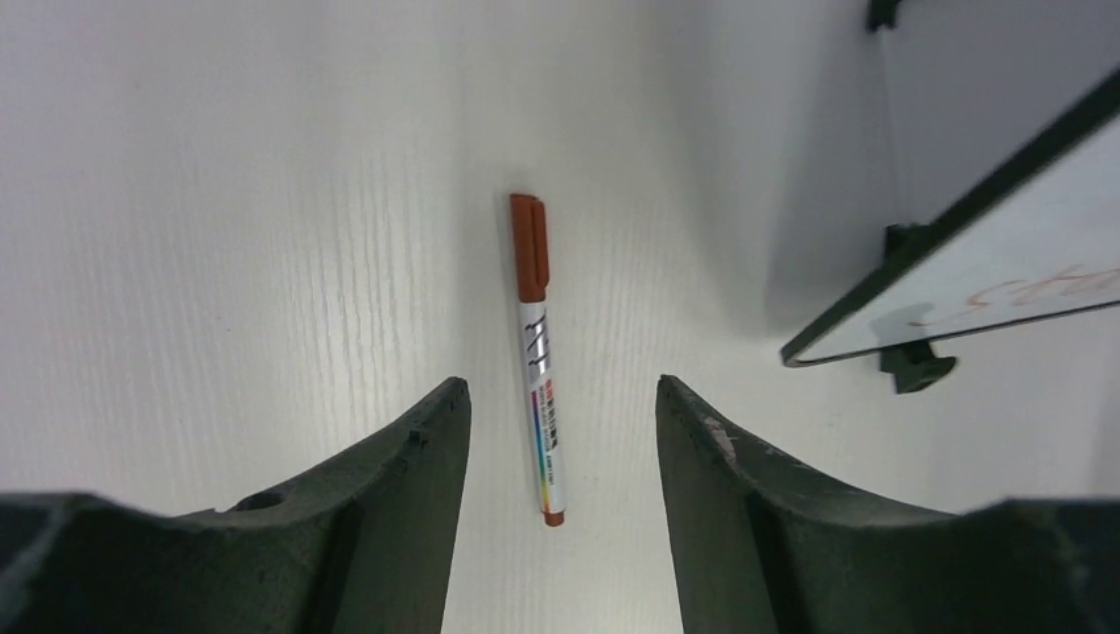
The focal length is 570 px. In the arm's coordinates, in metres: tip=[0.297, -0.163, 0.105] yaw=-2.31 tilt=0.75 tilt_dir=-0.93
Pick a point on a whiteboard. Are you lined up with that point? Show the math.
Whiteboard: at (1009, 263)
Going straight down, the gripper lands at: (527, 334)
Error right in the image ≈ 0.126 m
Error up in the image ≈ 0.031 m
Image right, in the arm's axes = (cos(yaw), sin(yaw)) = (cos(-2.31), sin(-2.31)) = (-0.674, -0.739)
Image up, in the arm's axes = (-sin(yaw), cos(yaw)) = (0.739, -0.674)
Move = error right × image right + error up × image up = 0.126 × (-0.674, -0.739) + 0.031 × (0.739, -0.674) = (-0.062, -0.114) m
Goal = tip + move = (0.297, -0.163) + (-0.062, -0.114) = (0.235, -0.277) m
Distance to move = √((-0.062)² + (-0.114)²) = 0.130 m
Lined up (within 0.02 m)? 0.130 ≥ 0.02, so no
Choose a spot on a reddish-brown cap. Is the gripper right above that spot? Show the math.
Reddish-brown cap: at (526, 208)
Going straight down, the gripper lands at: (527, 334)
Error right in the image ≈ -0.001 m
Error up in the image ≈ 0.050 m
Image right, in the arm's axes = (cos(yaw), sin(yaw)) = (cos(-2.31), sin(-2.31)) = (-0.674, -0.739)
Image up, in the arm's axes = (-sin(yaw), cos(yaw)) = (0.739, -0.674)
Move = error right × image right + error up × image up = -0.001 × (-0.674, -0.739) + 0.050 × (0.739, -0.674) = (0.038, -0.033) m
Goal = tip + move = (0.297, -0.163) + (0.038, -0.033) = (0.335, -0.196) m
Distance to move = √(0.038² + (-0.033)²) = 0.050 m
Lined up (within 0.02 m)? 0.050 ≥ 0.02, so no
